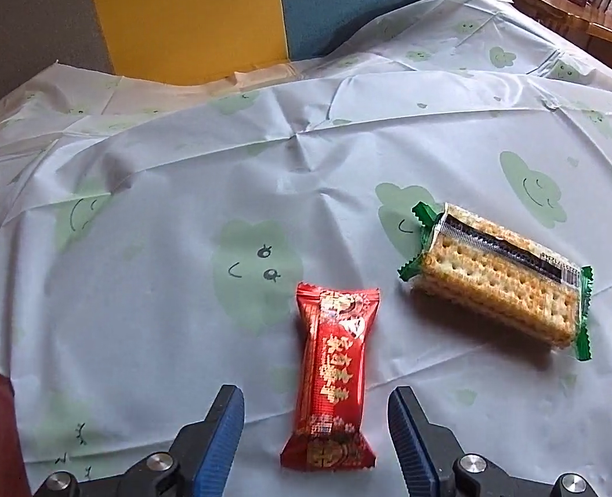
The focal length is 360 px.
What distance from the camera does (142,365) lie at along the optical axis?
0.148 m

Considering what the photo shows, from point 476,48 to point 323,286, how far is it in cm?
58.2

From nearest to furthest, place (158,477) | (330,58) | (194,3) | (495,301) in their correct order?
(158,477)
(495,301)
(194,3)
(330,58)

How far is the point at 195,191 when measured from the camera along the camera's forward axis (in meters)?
0.209

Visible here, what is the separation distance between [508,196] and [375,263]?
107 millimetres

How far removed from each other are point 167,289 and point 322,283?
0.079 meters

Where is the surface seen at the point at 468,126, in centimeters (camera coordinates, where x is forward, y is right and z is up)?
(24.1, 12.1, 9.6)

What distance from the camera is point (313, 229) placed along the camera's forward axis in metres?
0.188

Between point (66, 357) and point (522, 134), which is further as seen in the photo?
point (522, 134)

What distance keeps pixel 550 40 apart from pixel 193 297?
654 mm

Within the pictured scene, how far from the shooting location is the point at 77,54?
1.856 ft

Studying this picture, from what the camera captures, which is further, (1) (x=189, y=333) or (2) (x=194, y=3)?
(2) (x=194, y=3)

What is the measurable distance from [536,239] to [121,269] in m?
0.240

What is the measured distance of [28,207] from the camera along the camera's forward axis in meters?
0.200

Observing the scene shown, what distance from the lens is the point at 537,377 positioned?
0.444 ft

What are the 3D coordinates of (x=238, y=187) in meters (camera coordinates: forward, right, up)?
(0.209, -0.040, 0.037)

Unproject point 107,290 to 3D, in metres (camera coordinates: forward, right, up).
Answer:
(0.172, -0.108, -0.020)

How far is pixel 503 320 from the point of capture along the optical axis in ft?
0.484

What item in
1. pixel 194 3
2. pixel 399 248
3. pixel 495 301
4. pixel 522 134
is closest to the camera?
pixel 495 301

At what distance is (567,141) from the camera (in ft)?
0.778

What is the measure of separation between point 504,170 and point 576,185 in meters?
0.065

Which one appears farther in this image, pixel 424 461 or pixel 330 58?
pixel 330 58

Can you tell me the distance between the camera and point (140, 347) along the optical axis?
0.503 ft
